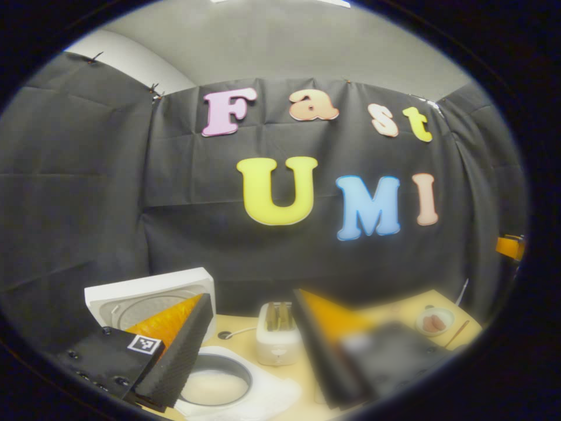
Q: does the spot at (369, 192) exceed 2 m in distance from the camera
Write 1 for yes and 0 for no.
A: 0
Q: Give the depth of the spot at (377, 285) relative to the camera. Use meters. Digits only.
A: 0.874
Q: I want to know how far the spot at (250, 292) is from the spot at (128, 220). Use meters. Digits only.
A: 0.738
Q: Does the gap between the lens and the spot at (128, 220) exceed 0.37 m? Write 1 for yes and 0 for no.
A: 1
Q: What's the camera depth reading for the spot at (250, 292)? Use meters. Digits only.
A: 0.845
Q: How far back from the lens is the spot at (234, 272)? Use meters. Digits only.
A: 0.834
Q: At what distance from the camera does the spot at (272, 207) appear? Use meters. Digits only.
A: 0.848
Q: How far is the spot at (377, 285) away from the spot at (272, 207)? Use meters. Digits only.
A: 0.771
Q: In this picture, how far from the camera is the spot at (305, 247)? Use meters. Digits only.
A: 0.865
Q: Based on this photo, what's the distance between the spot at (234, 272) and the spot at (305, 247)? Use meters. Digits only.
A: 0.367
